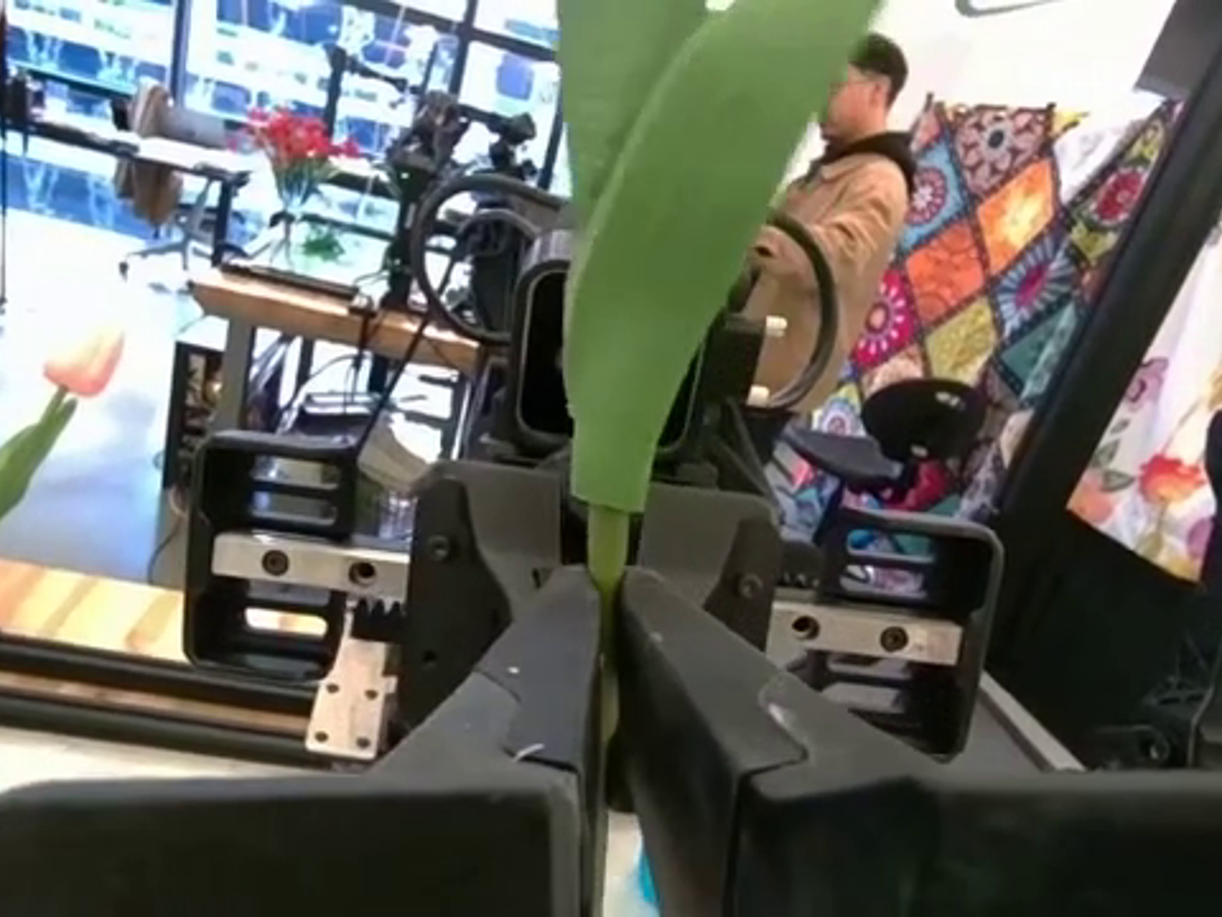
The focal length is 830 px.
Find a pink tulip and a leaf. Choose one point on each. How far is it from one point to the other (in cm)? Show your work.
Pink tulip: pixel (82, 368), depth: about 40.0 cm
Leaf: pixel (716, 131), depth: about 8.2 cm
Difference across the image: about 23.8 cm
Depth difference = 40.0 - 8.2 = 31.8 cm
Straight-line distance = sqrt(difference across the image^2 + depth difference^2) = sqrt(23.8^2 + 31.8^2) = 39.7 cm
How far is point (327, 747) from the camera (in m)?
0.580
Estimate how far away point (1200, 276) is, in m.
2.099
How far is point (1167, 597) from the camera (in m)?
2.081
